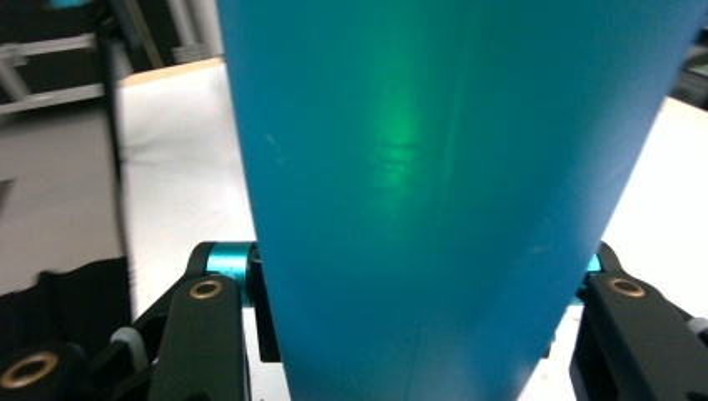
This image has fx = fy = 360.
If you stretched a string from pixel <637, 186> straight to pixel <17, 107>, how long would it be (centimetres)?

Approximately 226.3 cm

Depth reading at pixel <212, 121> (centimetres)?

Approximately 37.5 cm

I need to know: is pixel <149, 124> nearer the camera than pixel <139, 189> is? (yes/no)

No

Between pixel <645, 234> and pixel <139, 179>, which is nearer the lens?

Pixel <645, 234>

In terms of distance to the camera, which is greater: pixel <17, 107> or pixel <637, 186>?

Pixel <17, 107>

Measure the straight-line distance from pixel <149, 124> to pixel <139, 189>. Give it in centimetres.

Approximately 10.8 cm

